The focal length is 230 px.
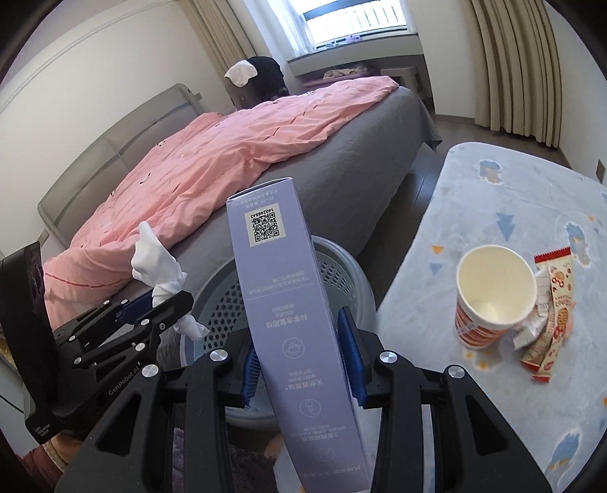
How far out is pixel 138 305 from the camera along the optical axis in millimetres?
157

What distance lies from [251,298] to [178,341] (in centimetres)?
31.9

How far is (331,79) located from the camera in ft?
5.460

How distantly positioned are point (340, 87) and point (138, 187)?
1126 mm

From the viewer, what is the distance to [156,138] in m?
1.632

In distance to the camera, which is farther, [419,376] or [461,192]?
[461,192]

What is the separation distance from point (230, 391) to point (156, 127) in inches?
93.85

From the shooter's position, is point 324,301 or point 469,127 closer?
point 324,301

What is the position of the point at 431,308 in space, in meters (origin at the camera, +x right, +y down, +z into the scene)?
(0.134, 0.057, 0.215)

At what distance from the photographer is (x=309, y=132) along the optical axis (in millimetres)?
529

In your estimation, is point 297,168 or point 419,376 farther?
point 297,168

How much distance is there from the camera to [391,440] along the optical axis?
0.041 meters

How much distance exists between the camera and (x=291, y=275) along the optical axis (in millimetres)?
95

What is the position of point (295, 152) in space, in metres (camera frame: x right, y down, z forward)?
(-0.019, -0.227, 0.487)

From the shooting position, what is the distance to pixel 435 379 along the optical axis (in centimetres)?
6.7

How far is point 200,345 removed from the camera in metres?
0.304

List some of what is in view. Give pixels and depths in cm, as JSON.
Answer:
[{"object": "table", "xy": [474, 197], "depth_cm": 28.4}, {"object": "paper cup", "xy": [493, 296], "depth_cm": 15.5}, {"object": "box", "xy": [292, 303], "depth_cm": 9.2}]

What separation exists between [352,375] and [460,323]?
14.0 centimetres
